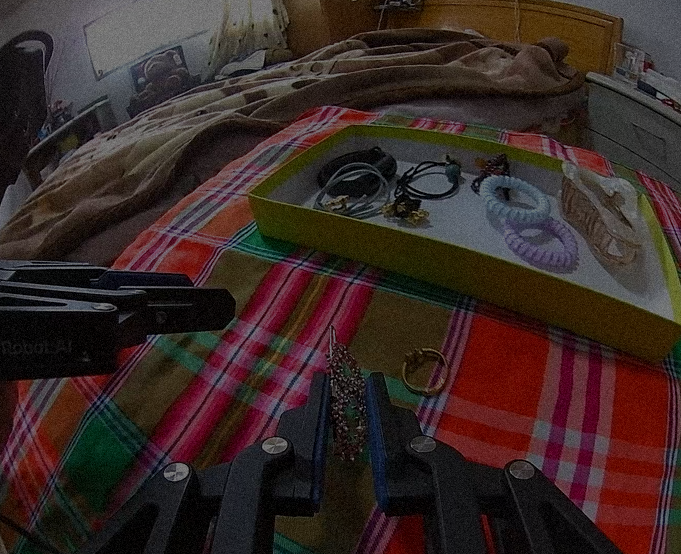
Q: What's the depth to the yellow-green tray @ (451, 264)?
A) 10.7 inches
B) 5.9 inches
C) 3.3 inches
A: B
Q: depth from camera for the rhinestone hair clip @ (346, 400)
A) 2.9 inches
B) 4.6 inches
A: B
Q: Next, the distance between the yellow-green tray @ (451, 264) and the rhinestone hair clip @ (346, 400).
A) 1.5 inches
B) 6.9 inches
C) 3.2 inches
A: C
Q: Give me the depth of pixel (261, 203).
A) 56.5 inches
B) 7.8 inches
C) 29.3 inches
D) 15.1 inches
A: B
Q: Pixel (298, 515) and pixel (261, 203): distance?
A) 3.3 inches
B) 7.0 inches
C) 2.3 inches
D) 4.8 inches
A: B
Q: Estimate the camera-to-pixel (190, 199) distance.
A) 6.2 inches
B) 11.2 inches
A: B
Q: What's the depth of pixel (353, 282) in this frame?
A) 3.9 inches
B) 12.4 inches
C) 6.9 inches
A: C
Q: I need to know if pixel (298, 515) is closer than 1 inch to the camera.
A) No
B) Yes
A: A
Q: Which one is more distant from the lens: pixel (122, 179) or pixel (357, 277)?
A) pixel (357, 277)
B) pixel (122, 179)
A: B
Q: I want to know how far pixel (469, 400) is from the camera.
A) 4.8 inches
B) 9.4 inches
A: A
